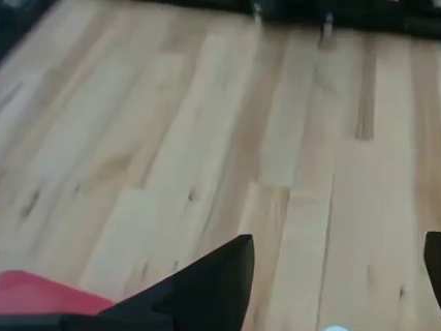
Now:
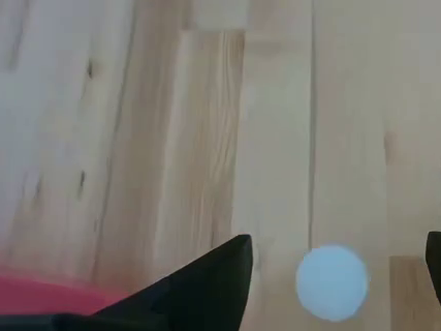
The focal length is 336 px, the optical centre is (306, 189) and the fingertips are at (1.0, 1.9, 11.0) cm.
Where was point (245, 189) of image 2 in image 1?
[280, 287]
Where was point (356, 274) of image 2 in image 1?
out of view
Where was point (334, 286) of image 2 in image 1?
out of view
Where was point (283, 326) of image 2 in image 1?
out of view
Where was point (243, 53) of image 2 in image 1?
[287, 204]
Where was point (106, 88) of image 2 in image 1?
[200, 210]
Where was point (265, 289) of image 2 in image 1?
out of view
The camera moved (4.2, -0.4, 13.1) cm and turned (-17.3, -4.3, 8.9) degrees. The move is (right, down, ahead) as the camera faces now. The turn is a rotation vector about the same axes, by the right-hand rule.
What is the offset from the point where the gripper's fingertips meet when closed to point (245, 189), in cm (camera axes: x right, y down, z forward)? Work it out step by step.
Match in image 1: (280, 287)
Lens distortion: small
With the camera's turn undone = (280, 287) rotated by (17.3, 4.3, -8.9) degrees = (313, 184)
Disparity in x = 313 - 245 = 68 px
Pixels from centre = 313 - 306 = 7 px
Depth = (focal length * move right - pixels from centre * move ahead) / disparity = (336 * 4.2 - 7 * 13.1) / 68 = (1411.2 - 91.7) / 68 = 1319.5 / 68 = 19.4 cm
Right of the camera = (x - centre x) * depth / focal length = (245 - 306) * 19.4 / 336 = -3.5 cm
Down from the camera = (y - centre y) * depth / focal length = (189 - 189) * 19.4 / 336 = 0.0 cm
From the fingertips = (right, down, depth) - fingertips = (-3.5, 0.0, 19.4) - (1.0, 1.9, 11.0) = (-4.5, -1.9, 8.4) cm
Between the fingers? no
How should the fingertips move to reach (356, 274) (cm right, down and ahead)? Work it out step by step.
Match in image 1: out of view, so can't triangulate
Estimated depth ~ 11.6 cm
Right of the camera = (x - centre x) * depth / focal length = (356 - 306) * 11.6 / 336 = 1.7 cm
Down from the camera = (y - centre y) * depth / focal length = (274 - 189) * 11.6 / 336 = 2.9 cm
From the fingertips = (right, down, depth) - fingertips = (1.7, 2.9, 11.6) - (1.0, 1.9, 11.0) = (0.7, 1.0, 0.6) cm
Between the fingers? maybe
